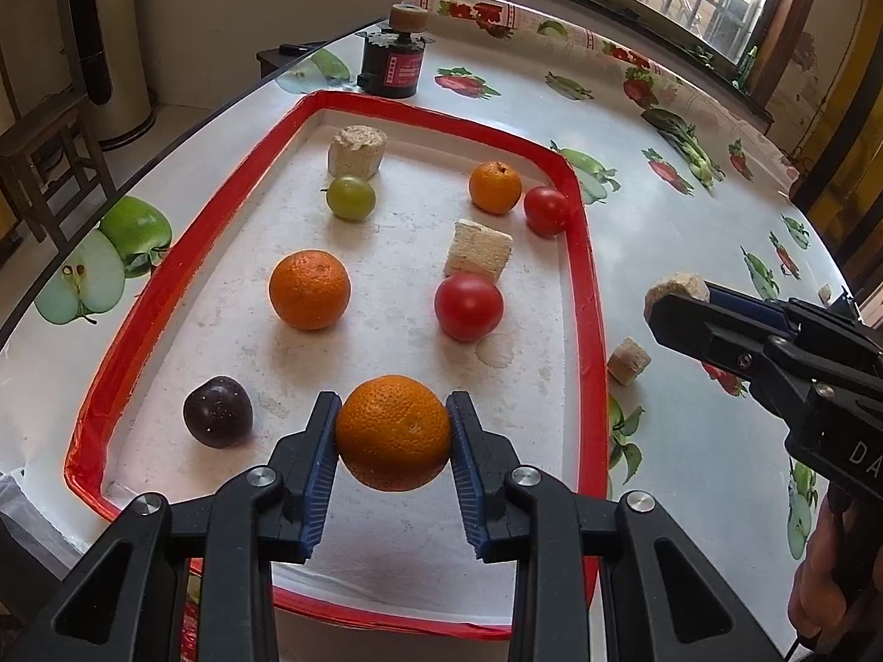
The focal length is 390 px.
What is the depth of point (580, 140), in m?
0.349
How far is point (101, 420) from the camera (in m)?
0.118
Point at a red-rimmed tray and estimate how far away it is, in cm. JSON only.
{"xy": [115, 343], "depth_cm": 12.8}
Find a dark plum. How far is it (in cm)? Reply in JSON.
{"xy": [218, 411], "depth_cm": 12.7}
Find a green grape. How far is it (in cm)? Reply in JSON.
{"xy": [350, 196], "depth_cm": 20.8}
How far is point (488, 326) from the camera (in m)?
0.174
